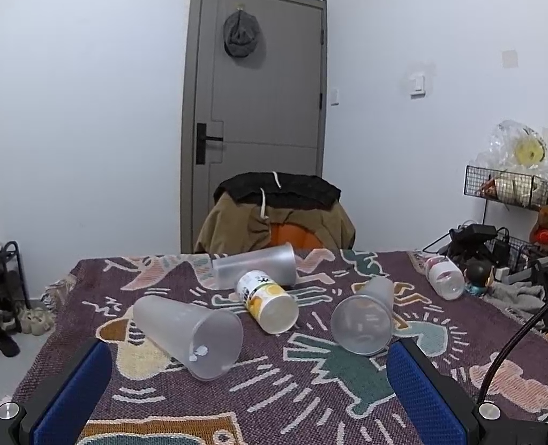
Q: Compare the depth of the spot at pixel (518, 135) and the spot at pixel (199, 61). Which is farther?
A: spot at pixel (199, 61)
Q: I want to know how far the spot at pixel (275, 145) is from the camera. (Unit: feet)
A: 6.5
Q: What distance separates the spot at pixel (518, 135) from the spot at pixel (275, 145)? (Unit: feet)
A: 4.7
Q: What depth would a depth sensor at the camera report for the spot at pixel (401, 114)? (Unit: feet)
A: 4.5
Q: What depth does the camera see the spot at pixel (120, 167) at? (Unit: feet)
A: 5.5
